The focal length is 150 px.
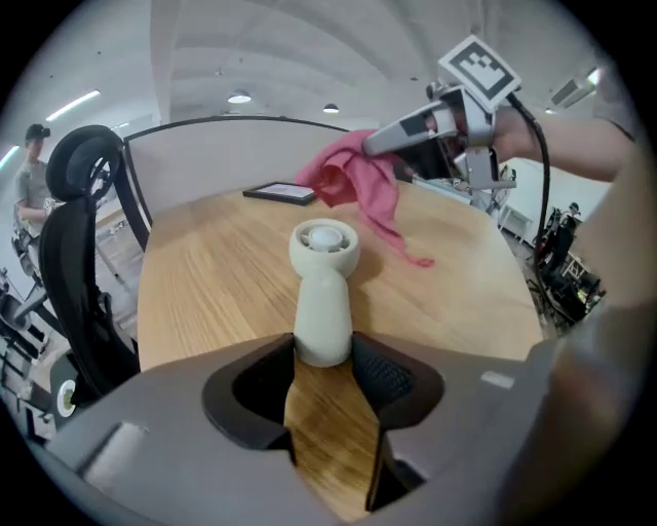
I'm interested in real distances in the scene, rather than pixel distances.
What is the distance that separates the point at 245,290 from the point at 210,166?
49.3 centimetres

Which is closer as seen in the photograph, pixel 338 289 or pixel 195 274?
pixel 338 289

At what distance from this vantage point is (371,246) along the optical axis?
0.23 metres

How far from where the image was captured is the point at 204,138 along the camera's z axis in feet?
1.05

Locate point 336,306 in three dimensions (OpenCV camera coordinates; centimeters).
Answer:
(0.7, 3.3, 10.8)

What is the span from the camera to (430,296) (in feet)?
0.51

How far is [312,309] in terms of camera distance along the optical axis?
0.11 m

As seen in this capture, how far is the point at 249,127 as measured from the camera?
399 mm

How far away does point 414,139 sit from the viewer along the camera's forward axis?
120 mm

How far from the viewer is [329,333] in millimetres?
99

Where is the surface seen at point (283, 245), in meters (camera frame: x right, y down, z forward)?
(-0.060, -0.023, 0.216)

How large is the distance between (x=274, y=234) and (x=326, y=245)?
138mm

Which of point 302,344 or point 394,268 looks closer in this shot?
point 302,344

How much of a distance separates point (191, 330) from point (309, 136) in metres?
0.77

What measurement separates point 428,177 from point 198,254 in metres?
0.34

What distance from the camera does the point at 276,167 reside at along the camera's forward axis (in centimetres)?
55.1

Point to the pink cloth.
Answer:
(360, 186)

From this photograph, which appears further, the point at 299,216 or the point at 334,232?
the point at 299,216
